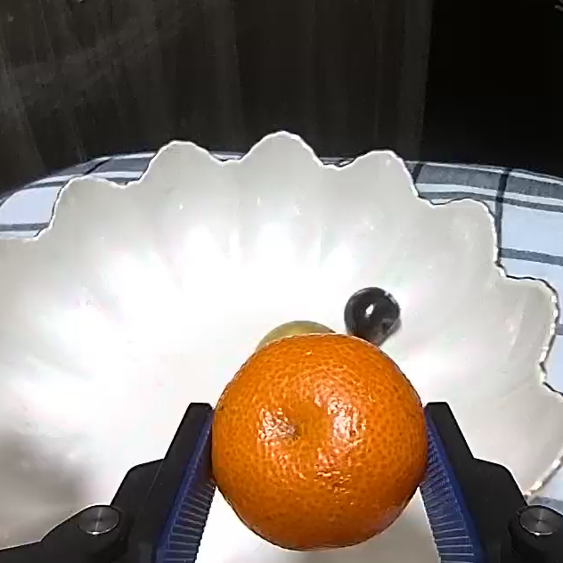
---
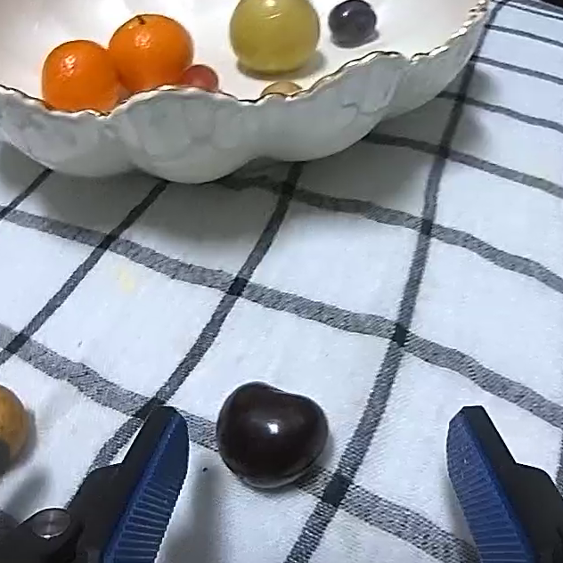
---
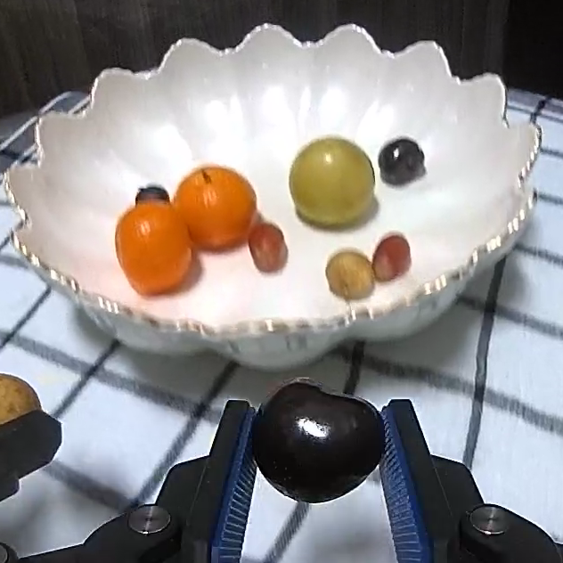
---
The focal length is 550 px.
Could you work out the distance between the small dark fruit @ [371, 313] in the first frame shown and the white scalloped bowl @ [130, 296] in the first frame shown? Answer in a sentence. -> The distance from the small dark fruit @ [371, 313] in the first frame shown to the white scalloped bowl @ [130, 296] in the first frame shown is 5.4 inches.
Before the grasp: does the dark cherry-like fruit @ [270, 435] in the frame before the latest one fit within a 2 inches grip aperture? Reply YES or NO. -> YES.
